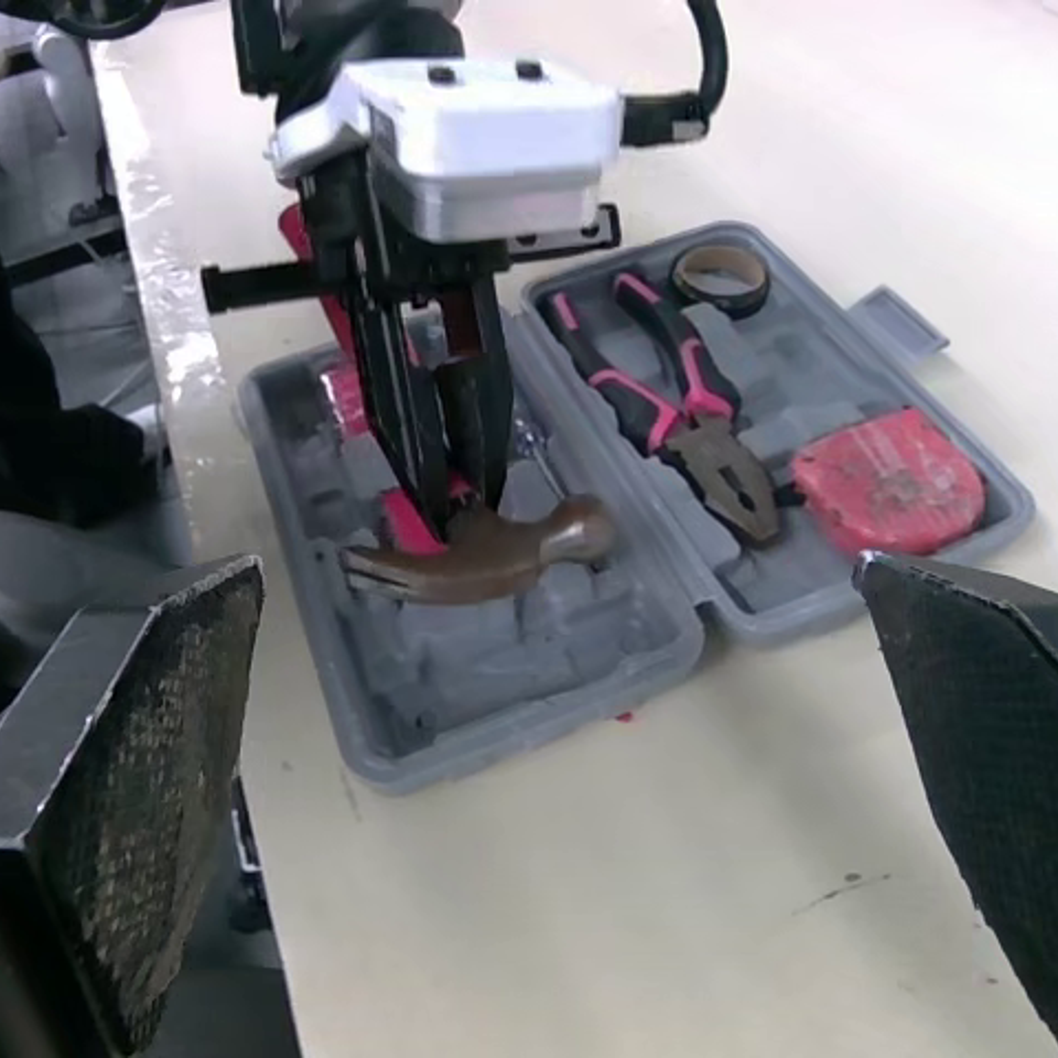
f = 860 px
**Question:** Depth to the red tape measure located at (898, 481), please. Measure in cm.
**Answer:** 29.0 cm

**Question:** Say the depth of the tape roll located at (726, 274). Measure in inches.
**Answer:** 14.9 in

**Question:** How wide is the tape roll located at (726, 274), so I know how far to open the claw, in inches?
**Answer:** 1.7 in

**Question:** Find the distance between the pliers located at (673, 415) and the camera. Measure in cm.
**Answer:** 32.3 cm

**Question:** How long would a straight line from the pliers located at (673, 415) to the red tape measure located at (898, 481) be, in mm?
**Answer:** 82 mm

